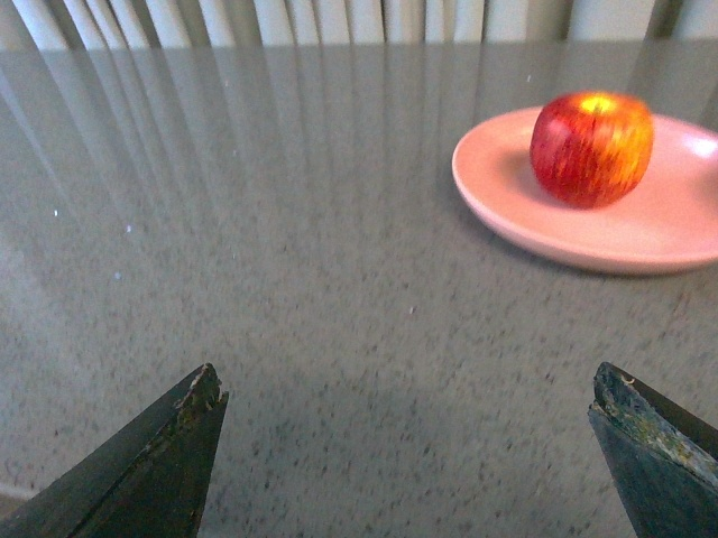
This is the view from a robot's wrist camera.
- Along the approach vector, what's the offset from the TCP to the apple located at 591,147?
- 18.7 centimeters more.
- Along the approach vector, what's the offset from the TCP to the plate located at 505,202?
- 21.8 centimeters more.
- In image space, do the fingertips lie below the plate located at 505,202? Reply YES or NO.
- YES.
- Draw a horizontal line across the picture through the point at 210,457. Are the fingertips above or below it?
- In the picture, the fingertips are above the point at 210,457.
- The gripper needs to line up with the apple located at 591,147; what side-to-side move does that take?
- About 12.9 centimeters right, I think.
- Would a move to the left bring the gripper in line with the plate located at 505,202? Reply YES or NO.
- NO
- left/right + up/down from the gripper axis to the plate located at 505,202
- Go 9.4 centimeters right and 4.2 centimeters down.
